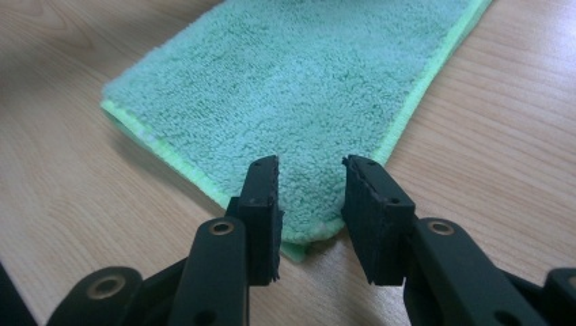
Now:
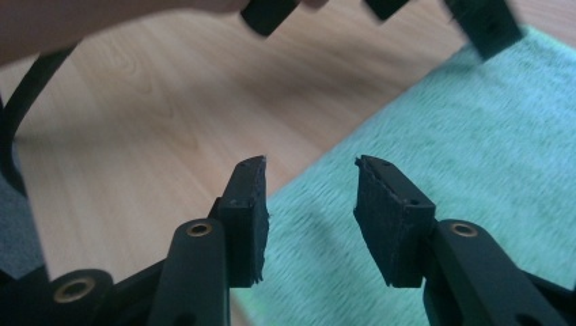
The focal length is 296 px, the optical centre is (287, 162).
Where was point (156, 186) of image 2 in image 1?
[52, 80]
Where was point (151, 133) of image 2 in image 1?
[44, 44]
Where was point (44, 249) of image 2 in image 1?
out of view
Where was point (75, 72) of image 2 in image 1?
out of view
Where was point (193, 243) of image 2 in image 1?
on the gripper
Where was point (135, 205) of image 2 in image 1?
[30, 97]
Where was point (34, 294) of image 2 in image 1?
on the gripper
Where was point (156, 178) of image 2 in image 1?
[51, 75]
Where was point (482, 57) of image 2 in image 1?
out of view
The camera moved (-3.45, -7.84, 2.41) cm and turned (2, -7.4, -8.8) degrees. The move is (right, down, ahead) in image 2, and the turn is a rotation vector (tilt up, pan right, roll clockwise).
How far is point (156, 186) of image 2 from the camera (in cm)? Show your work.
In image 1: (52, 80)
Lens distortion: small
With the camera's turn undone = (52, 80) rotated by (-2, 7.4, 8.8) degrees = (123, 68)
Parallax in y = 68 - 186 = -118 px
Pixels from centre = 68 - 162 = -94 px
Depth = (focal length · move down - pixels from centre · move ahead) / parallax = (296 · (-7.84) - (-94) · 2.41) / (-118) = (-2320.64 - (-226.54)) / (-118) = -2094.1 / (-118) = 17.7 cm
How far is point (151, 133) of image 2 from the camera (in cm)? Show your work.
In image 1: (44, 44)
Lens distortion: small
With the camera's turn undone = (44, 44) rotated by (-2, 7.4, 8.8) degrees = (122, 36)
Parallax in y = 36 - 133 = -97 px
Pixels from centre = 36 - 162 = -126 px
Depth = (focal length · move down - pixels from centre · move ahead) / parallax = (296 · (-7.84) - (-126) · 2.41) / (-97) = (-2320.64 - (-303.66)) / (-97) = -2016.98 / (-97) = 20.8 cm
